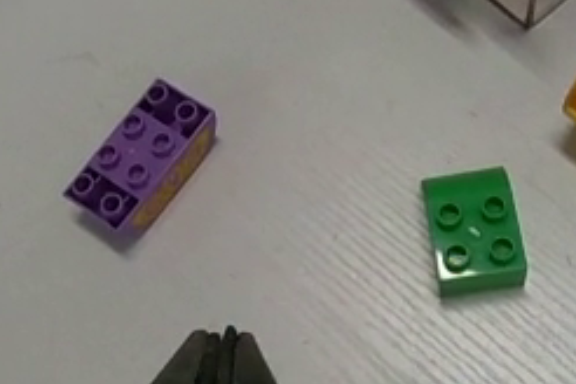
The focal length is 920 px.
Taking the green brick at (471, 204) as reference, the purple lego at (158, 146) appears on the left side in the photo.
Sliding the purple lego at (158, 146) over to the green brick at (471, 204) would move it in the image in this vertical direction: down.
